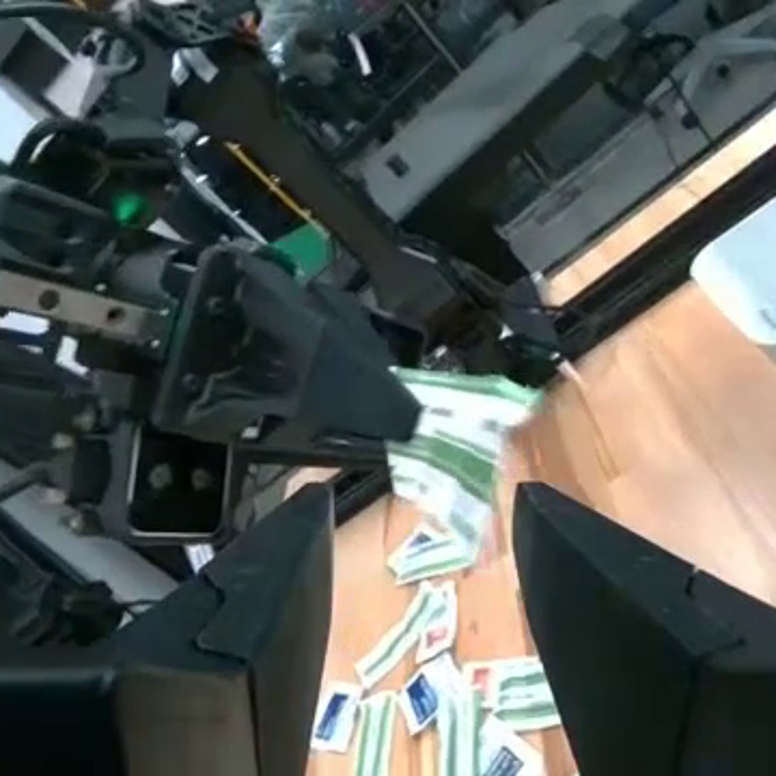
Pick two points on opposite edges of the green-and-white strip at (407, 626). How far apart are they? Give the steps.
True span: about 8.6 cm
Endpoints: (362, 681), (434, 595)
Apparent span = sqrt((434 - 362)^2 + (681 - 595)^2) = 112 px
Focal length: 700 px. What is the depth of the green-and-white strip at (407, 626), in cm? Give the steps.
Distance = focal length * true span / apparent span = 700 * 8.6 / 112 = 53.8 cm
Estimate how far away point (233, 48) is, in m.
0.507
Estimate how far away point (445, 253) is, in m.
0.624
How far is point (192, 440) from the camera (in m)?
0.261
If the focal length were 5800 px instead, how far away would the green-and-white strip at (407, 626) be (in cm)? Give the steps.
Distance = focal length * true span / apparent span = 5800 * 8.6 / 112 = 445.4 cm
